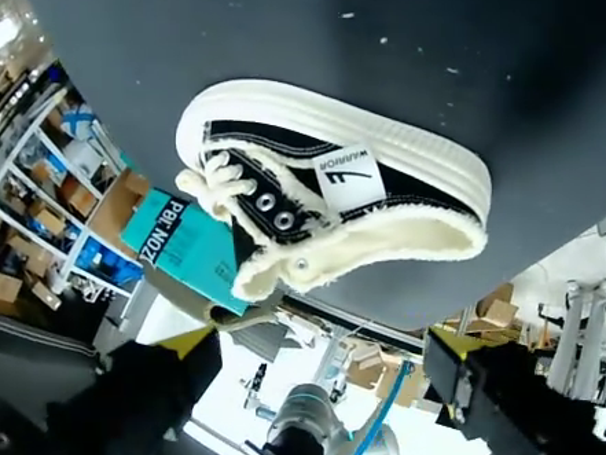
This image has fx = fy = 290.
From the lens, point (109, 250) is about 285 centimeters away.
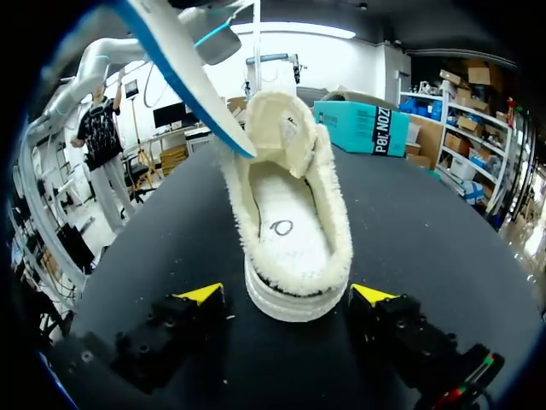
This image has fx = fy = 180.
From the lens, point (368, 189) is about 27 centimeters away.
